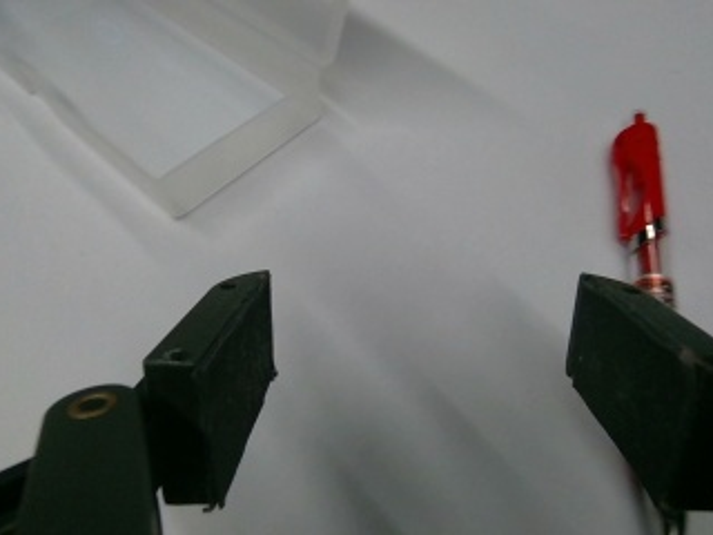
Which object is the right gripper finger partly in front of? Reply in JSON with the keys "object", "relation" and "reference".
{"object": "right gripper finger", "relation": "partly in front of", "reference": "red pen"}
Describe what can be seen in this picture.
Two dark gripper fingers reach over a white surface, with an open translucent plastic case at the top left and a red pen on the right.
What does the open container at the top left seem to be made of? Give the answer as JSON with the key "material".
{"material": "translucent plastic"}
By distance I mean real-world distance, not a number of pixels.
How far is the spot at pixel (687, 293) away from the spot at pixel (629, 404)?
roughly 9.5 cm
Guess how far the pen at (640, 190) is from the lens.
roughly 15.8 cm
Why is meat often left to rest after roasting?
Resting lets the juices settle back through the meat, so less runs out when it is carved.
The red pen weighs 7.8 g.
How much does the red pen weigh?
The red pen weighs 7.8 g.
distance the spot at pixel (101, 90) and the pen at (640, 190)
roughly 20.6 cm
